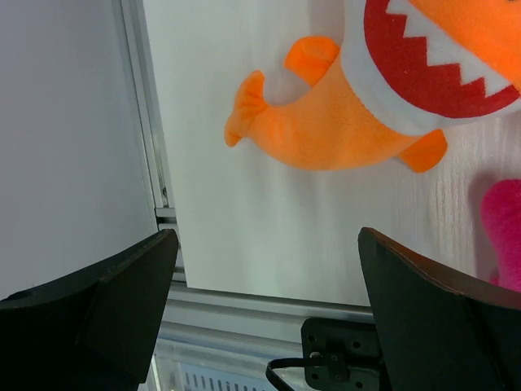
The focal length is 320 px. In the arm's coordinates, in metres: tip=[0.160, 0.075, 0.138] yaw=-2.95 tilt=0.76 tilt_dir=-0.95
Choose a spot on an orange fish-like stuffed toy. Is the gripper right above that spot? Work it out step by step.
Orange fish-like stuffed toy: pixel (420, 67)
Going straight down, the gripper lands at: (325, 191)
Offset right in the image ~ 0.062 m
Offset up in the image ~ 0.077 m
Image right, in the arm's axes = (cos(yaw), sin(yaw)) = (cos(-2.95), sin(-2.95)) = (-0.982, -0.190)
Image up, in the arm's axes = (-sin(yaw), cos(yaw)) = (0.190, -0.982)
Move = offset right * image right + offset up * image up = 0.062 * (-0.982, -0.190) + 0.077 * (0.190, -0.982) = (-0.046, -0.087) m
Target = tip + move = (0.160, 0.075) + (-0.046, -0.087) = (0.114, -0.012) m
Length of the move = sqrt((-0.046)**2 + (-0.087)**2) = 0.098 m
Lined up (within 0.02 m)? 0.098 >= 0.02, so no
